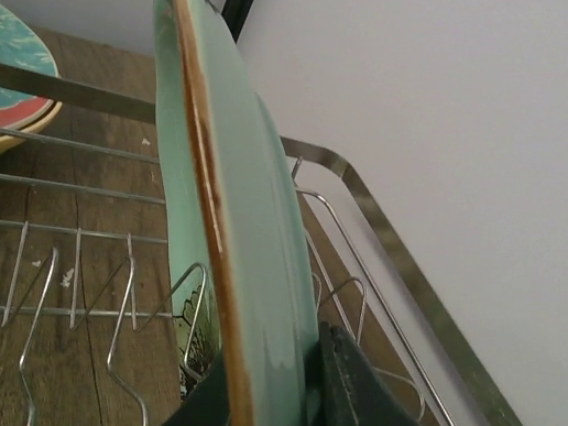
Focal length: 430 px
point x=91, y=208 depth: 32 cm
more distant: the plate near x=226, y=217 or point x=459, y=348: Point x=459, y=348
measured depth of point x=309, y=128: 47 cm
